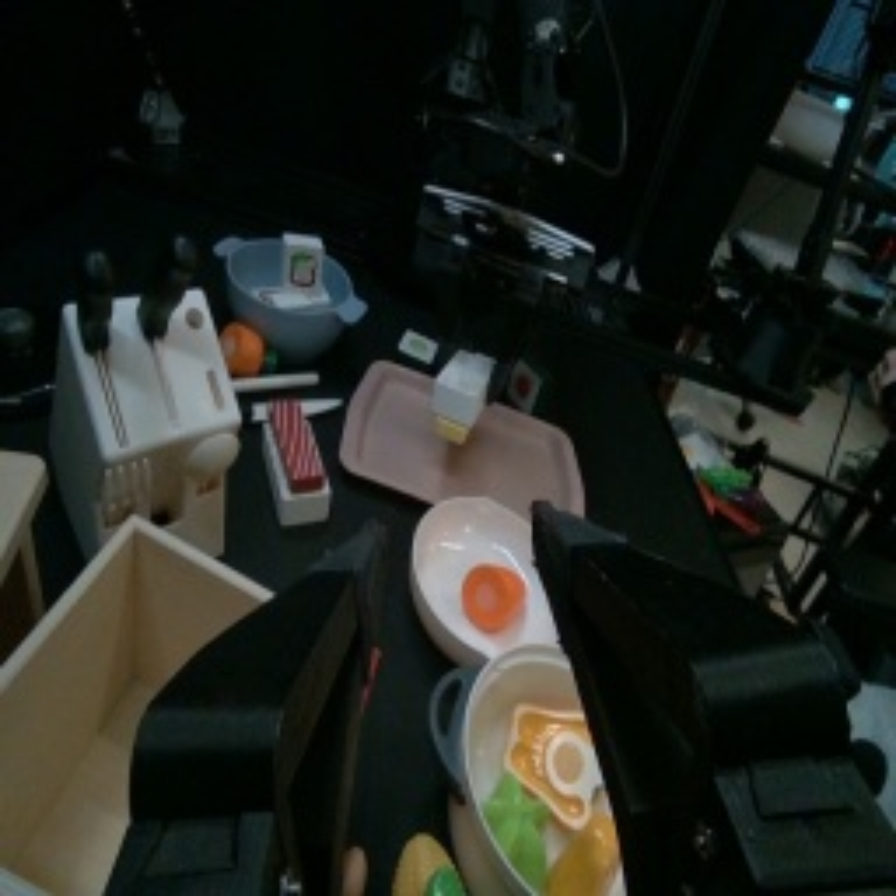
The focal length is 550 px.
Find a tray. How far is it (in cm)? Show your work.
Location: (512, 460)
Opposite edges: (347, 408), (582, 499)
Apparent size = √((582 - 347)² + (499 - 408)²) = 252 px
Physical size ≈ 22.7 cm
Depth = focal length × physical size / apparent size = 550 × 22.7 / 252 = 49.5 cm
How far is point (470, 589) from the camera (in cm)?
38.0
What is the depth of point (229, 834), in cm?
6.9
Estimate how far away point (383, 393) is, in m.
0.551
